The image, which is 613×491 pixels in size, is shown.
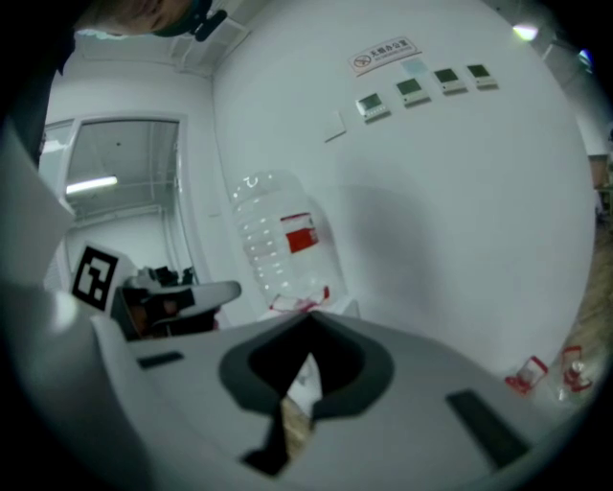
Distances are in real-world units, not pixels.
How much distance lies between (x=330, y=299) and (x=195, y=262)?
969mm

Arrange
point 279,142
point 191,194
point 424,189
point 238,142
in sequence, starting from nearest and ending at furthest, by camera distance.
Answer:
point 424,189
point 279,142
point 238,142
point 191,194

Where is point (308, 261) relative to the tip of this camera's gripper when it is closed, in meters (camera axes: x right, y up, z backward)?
(0.010, 0.001, -0.299)

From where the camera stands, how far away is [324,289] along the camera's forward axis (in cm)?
47.0

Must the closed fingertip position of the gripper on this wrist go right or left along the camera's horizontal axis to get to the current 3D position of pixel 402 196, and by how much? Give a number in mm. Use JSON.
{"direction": "right", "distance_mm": 278}

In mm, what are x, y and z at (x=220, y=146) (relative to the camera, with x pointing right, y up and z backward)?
(-692, 770, -924)

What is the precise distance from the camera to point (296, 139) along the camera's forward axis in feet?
1.72

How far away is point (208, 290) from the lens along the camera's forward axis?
13.7cm

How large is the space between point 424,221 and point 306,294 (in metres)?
0.41

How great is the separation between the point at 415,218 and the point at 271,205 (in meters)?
0.40

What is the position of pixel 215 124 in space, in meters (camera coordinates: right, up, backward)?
(-0.841, 1.077, -0.956)

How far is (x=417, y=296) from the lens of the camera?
15.05 inches

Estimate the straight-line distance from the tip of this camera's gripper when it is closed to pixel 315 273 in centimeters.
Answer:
34.1

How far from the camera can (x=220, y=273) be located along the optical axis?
1.00 meters

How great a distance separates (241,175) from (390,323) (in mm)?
1065

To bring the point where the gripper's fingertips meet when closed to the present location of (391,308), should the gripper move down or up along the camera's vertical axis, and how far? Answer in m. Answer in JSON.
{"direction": "down", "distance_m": 0.176}

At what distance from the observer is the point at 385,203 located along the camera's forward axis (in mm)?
395

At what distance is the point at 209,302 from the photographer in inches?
5.24

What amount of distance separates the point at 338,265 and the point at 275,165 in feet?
1.73

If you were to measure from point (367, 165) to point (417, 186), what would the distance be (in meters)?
0.16

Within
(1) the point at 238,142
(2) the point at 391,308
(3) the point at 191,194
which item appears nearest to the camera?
(2) the point at 391,308

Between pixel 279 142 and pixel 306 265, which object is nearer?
pixel 306 265

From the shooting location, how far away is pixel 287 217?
372mm

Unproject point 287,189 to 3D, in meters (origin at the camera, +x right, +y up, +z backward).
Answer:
(-0.056, 0.150, -0.389)

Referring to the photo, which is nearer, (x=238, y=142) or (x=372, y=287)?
(x=372, y=287)

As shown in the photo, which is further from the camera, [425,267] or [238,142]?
[238,142]

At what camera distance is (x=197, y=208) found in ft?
3.05
